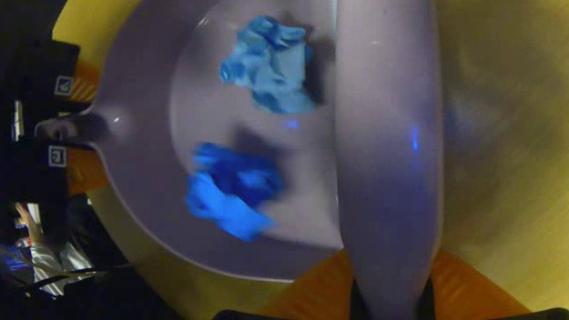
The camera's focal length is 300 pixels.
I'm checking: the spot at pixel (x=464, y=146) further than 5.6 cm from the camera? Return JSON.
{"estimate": true}
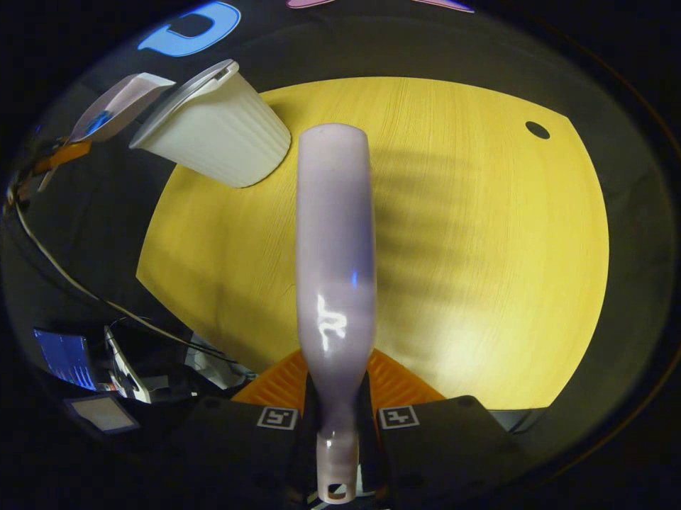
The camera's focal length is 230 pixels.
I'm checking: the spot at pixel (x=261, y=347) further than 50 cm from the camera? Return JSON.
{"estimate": false}
